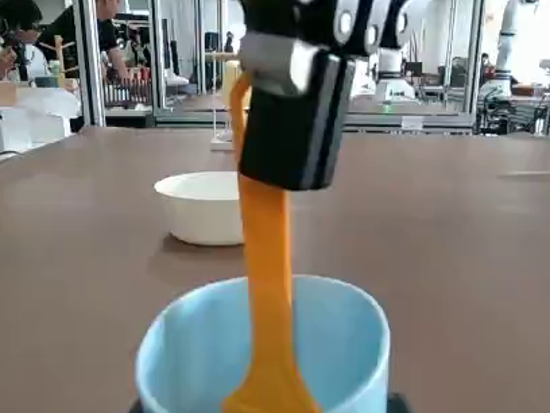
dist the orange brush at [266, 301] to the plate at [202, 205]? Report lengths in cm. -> About 31 centimetres
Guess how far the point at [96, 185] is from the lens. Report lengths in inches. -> About 28 inches
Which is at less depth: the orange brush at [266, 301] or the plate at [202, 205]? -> The orange brush
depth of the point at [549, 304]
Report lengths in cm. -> About 35 centimetres
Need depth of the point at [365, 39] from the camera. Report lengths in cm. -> About 13 centimetres
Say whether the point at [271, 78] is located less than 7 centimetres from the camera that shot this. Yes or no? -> No
